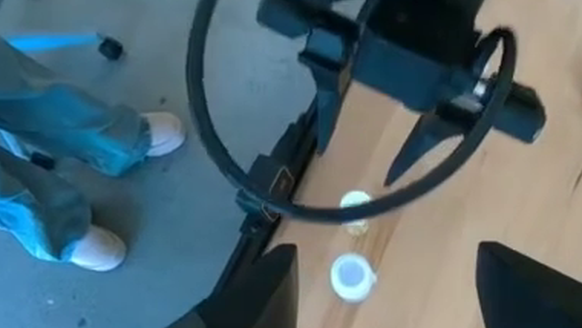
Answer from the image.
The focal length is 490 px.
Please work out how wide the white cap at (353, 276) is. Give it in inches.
about 1.3 in
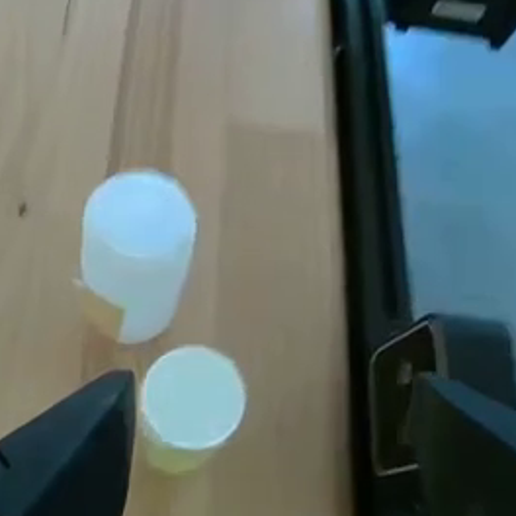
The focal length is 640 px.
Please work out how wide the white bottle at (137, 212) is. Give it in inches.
about 1.3 in
